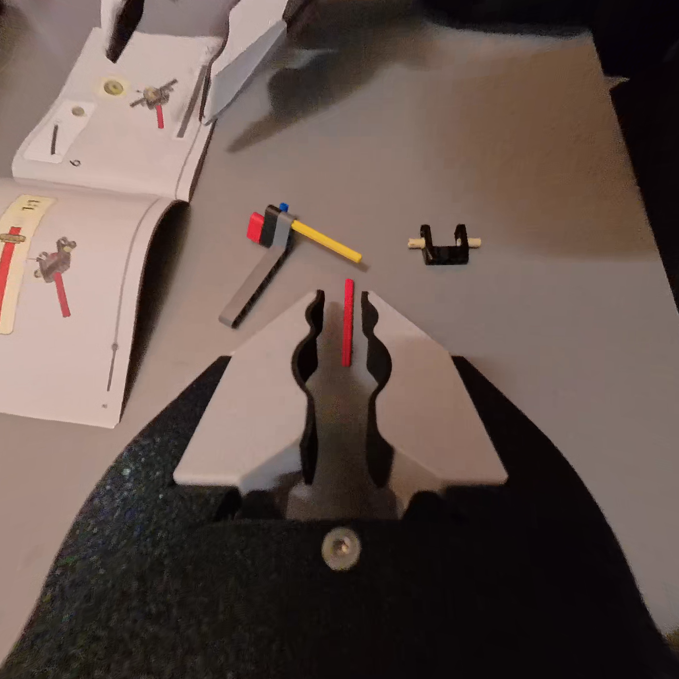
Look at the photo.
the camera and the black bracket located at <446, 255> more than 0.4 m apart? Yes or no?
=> No
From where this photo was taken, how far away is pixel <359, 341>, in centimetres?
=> 16.6 cm
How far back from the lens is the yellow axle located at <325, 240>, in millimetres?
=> 161 mm
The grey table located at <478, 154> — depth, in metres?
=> 0.201 m
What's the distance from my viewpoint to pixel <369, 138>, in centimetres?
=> 20.3 cm
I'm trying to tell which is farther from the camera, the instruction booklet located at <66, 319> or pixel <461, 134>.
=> Pixel <461, 134>
